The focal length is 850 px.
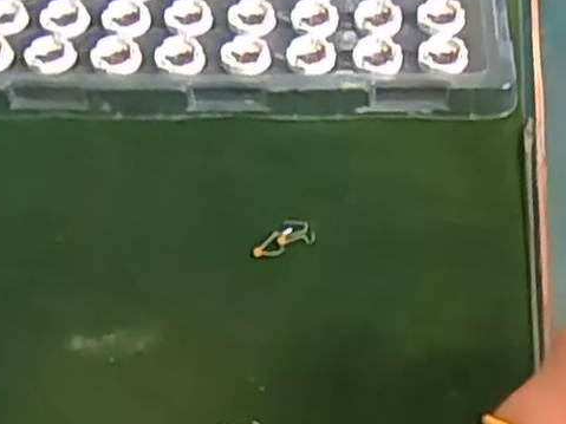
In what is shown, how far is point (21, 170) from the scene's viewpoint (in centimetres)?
39.3

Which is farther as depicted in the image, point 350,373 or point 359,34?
point 359,34

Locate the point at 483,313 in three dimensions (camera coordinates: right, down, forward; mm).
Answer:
(77, 39, 319)

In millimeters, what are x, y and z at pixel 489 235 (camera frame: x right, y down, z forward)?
(84, 10, 338)

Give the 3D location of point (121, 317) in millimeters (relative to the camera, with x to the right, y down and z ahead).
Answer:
(-63, 41, 338)

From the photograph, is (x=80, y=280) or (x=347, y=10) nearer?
(x=80, y=280)

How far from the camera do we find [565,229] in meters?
1.103

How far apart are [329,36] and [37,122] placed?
0.143 meters

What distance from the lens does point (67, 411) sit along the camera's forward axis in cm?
31.5

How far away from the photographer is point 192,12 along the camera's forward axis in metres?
0.428

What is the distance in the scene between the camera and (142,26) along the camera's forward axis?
42.9cm

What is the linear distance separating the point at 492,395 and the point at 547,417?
87 mm

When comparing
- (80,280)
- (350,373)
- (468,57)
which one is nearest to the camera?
(350,373)

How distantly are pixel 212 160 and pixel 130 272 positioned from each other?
0.212 feet

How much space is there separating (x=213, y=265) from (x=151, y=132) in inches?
3.21

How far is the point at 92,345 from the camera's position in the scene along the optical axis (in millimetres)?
332

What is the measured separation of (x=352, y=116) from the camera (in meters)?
0.389

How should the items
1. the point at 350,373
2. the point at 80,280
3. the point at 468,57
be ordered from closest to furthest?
the point at 350,373 < the point at 80,280 < the point at 468,57

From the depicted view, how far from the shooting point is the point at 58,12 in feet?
1.433

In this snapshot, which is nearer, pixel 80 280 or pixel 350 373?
pixel 350 373

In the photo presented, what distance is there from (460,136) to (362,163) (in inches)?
1.88

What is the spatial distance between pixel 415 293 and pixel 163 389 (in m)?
0.102

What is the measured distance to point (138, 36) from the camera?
16.66 inches
